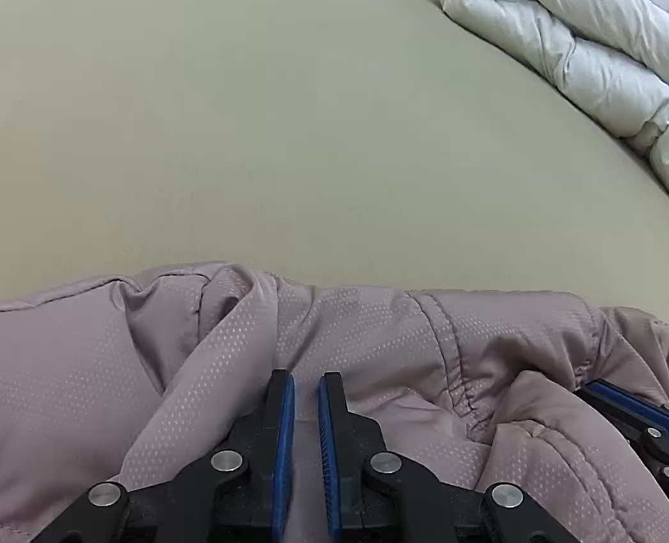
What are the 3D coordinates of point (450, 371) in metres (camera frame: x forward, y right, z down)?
(0.149, 0.046, 0.039)

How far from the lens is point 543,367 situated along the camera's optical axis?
154 mm

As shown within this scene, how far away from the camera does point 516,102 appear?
1.318ft

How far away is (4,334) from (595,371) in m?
0.269

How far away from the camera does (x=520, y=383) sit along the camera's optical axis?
0.486ft

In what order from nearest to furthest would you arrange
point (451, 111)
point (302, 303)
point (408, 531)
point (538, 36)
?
point (408, 531) < point (302, 303) < point (451, 111) < point (538, 36)

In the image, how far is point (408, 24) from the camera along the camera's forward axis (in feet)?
1.511

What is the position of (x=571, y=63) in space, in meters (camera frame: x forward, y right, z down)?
(0.481, 0.374, -0.329)

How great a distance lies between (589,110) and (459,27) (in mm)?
254

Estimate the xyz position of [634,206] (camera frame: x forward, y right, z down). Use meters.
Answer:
(0.362, 0.349, -0.080)

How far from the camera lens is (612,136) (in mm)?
507

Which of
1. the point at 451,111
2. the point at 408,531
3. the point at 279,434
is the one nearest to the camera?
the point at 408,531

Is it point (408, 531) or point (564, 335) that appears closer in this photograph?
point (408, 531)

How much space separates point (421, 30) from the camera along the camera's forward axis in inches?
18.17

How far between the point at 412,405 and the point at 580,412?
6.6cm

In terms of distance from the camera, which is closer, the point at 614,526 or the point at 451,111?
the point at 614,526

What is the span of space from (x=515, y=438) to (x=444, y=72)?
1.230 feet

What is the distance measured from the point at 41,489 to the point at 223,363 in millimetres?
88

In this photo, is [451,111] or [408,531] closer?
[408,531]

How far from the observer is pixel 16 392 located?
111 mm

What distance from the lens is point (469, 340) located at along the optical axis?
0.151m

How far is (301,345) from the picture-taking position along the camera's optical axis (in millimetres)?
141

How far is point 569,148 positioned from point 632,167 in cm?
19.5
